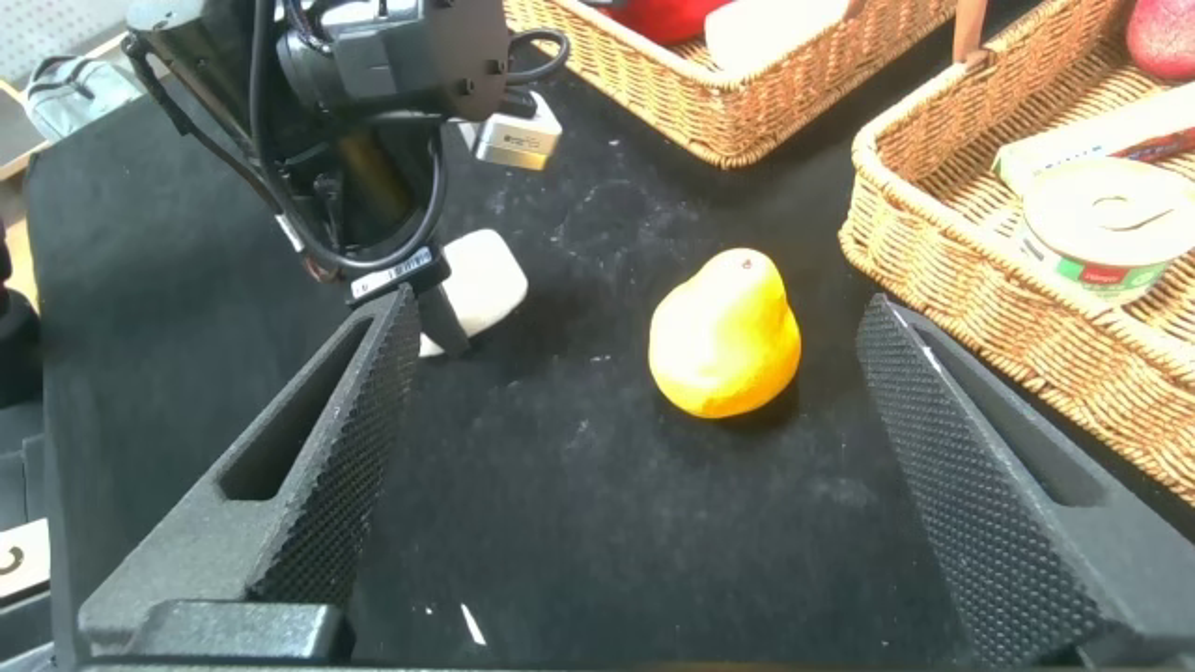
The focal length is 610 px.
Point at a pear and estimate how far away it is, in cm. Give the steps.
Position in the image: (725, 336)
Opposite edges: (649, 362), (791, 312)
Apparent size = sqrt((791 - 649)**2 + (362 - 312)**2) = 151 px
Real size ~ 7.0 cm
Distance from the camera = focal length * real size / apparent size = 610 * 7.0 / 151 = 28.3 cm
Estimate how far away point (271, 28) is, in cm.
22.5
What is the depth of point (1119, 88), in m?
0.35
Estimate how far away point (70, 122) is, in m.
1.65
